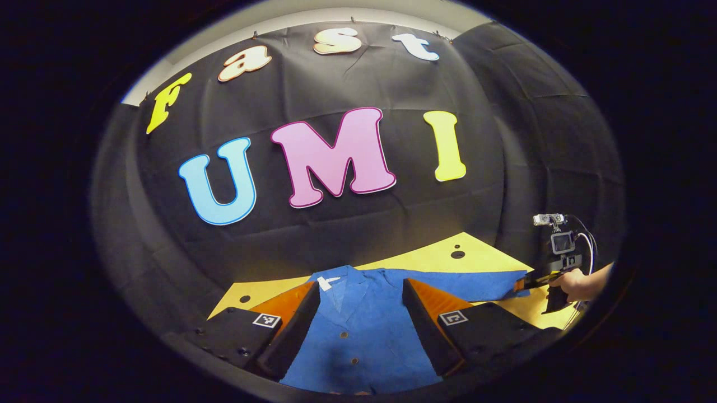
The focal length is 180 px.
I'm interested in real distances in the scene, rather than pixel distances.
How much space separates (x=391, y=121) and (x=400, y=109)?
6.1cm

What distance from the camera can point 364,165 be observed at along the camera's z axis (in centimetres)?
54.3

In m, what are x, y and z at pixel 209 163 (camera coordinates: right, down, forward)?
(-0.506, -0.164, 0.438)

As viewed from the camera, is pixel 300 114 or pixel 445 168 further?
pixel 445 168

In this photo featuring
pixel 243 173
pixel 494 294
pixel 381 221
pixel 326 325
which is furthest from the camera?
pixel 381 221

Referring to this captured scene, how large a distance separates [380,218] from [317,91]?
1.718 feet

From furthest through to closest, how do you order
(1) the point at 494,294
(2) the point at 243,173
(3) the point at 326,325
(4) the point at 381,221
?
1. (4) the point at 381,221
2. (2) the point at 243,173
3. (3) the point at 326,325
4. (1) the point at 494,294

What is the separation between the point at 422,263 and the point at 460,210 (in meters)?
0.32

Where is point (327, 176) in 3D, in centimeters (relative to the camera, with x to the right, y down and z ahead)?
(-9.2, -10.3, 54.0)

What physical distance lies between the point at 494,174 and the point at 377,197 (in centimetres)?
61.1

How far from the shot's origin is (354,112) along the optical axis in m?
0.46

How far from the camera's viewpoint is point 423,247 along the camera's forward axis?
2.242ft

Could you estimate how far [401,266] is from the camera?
59.0cm

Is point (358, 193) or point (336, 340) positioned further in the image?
point (358, 193)

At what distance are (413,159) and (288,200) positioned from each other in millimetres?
440

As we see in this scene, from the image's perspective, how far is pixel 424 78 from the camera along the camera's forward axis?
459 millimetres

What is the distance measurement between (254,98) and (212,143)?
21.9 centimetres

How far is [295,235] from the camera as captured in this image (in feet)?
1.96

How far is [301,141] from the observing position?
1.560ft

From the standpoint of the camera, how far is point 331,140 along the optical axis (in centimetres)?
50.0

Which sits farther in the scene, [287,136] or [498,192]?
[498,192]

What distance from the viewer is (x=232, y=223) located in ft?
1.75

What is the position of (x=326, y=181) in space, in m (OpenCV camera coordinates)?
(-0.096, -0.088, 0.545)
